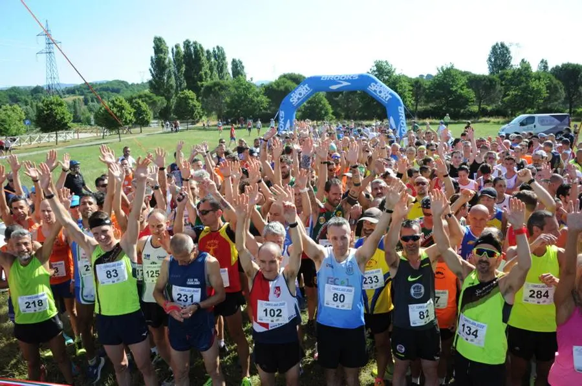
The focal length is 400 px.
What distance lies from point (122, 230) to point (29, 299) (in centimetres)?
116

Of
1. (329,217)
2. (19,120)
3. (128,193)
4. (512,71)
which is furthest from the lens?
(512,71)

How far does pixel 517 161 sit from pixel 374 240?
6.79 meters

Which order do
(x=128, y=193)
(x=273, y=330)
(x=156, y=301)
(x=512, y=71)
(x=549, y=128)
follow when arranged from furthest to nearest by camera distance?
1. (x=512, y=71)
2. (x=549, y=128)
3. (x=128, y=193)
4. (x=156, y=301)
5. (x=273, y=330)

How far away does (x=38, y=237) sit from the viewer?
538 centimetres

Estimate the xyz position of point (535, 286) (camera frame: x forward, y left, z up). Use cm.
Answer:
(360, -217, -84)

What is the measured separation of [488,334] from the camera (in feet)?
10.2

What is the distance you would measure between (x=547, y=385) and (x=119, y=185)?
4862mm

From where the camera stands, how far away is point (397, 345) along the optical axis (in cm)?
362

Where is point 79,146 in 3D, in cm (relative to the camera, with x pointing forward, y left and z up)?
(3744, 1960, 434)

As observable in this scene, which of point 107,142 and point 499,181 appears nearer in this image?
point 499,181

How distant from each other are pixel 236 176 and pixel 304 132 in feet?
34.9

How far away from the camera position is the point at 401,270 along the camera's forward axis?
364 cm

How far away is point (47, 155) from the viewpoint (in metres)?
5.72

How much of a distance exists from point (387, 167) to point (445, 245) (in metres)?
4.25

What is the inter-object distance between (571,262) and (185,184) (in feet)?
15.0

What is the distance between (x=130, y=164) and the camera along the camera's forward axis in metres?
10.4

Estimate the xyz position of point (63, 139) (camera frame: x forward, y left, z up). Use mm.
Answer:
(46594, 26175, 6218)

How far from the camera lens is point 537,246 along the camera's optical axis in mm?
3545

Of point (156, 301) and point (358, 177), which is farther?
point (358, 177)

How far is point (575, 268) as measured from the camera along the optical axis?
9.97ft

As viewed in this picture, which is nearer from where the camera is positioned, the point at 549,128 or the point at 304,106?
the point at 549,128

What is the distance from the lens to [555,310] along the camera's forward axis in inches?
141
